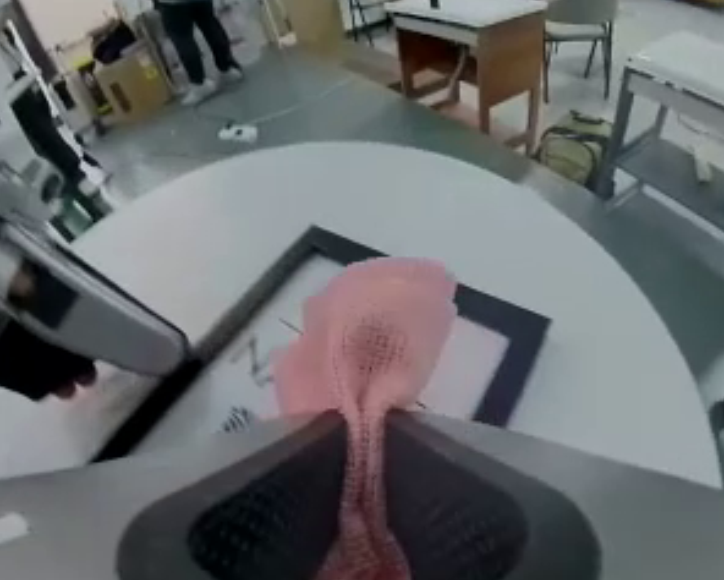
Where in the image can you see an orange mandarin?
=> No orange mandarin in view, so I can't say.
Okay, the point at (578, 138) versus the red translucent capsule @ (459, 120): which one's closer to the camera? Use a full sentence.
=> I can't find the red translucent capsule in this picture.
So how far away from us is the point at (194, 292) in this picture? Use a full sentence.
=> The point at (194, 292) appears at a camera distance of 9.4 inches.
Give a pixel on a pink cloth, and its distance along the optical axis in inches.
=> (370, 341), 4.5 inches
